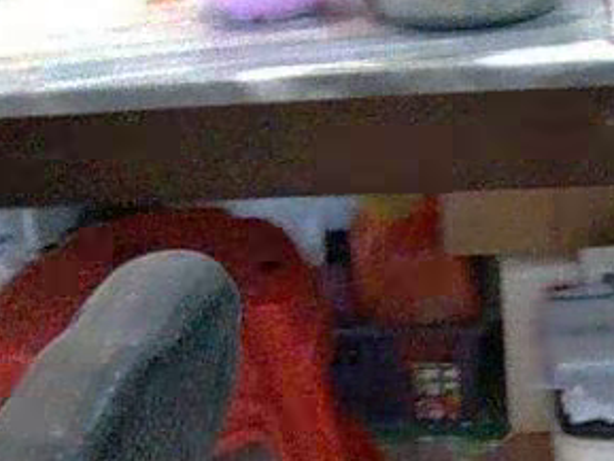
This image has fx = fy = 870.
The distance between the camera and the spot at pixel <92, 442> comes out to 6.9 cm.
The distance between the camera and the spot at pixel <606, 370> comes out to 92.4 cm.
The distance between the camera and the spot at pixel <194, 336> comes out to 9.0 cm.
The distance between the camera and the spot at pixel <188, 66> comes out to 55.9 cm.
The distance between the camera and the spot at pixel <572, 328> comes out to 99.8 cm.
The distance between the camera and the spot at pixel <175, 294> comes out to 9.1 cm.
